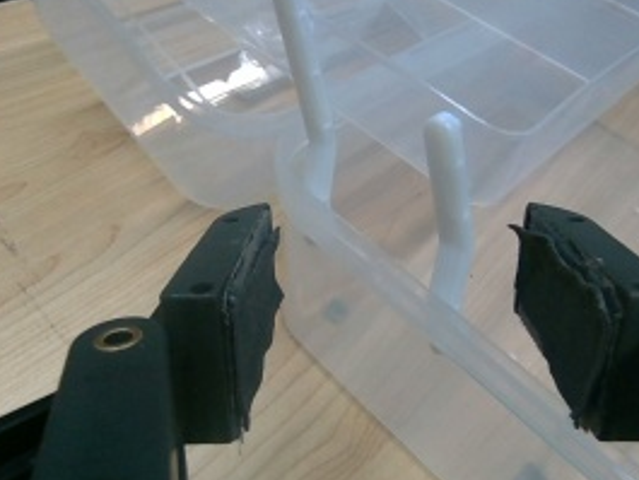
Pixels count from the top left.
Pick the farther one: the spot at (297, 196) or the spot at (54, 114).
the spot at (54, 114)
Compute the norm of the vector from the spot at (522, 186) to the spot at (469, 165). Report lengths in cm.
22.1 cm
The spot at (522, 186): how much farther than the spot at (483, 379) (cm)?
19.5 cm
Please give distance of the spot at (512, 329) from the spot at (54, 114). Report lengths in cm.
30.7 cm
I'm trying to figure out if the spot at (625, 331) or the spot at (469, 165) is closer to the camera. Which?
the spot at (625, 331)
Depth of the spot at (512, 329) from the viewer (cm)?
27.1 cm
